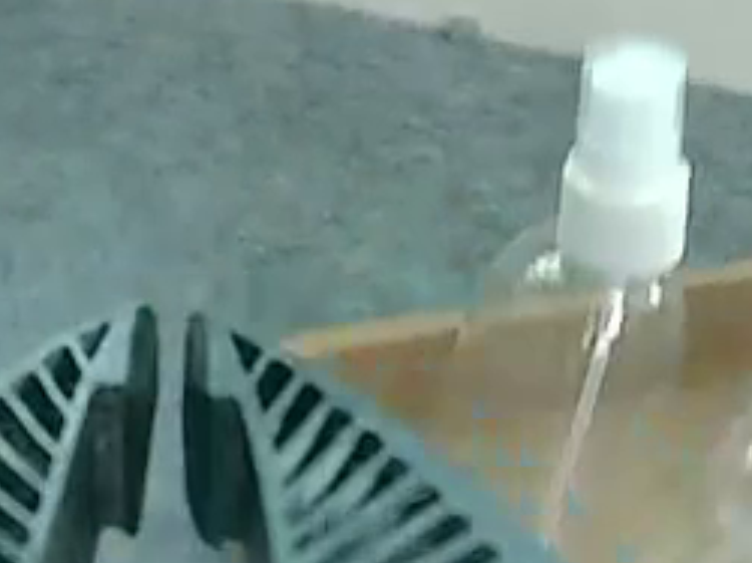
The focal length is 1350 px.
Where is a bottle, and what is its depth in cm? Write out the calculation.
Location: (609, 248)
Edge pixels: (508, 246), (683, 326)
Size in pixels = sqrt((683 - 508)^2 + (326 - 246)^2) = 192 px
Physical size ≈ 3.6 cm
Depth = focal length * physical size / size in pixels = 1350 * 3.6 / 192 = 25.3 cm
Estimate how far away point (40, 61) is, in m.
0.429
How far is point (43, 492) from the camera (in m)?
0.096
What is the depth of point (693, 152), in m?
0.434
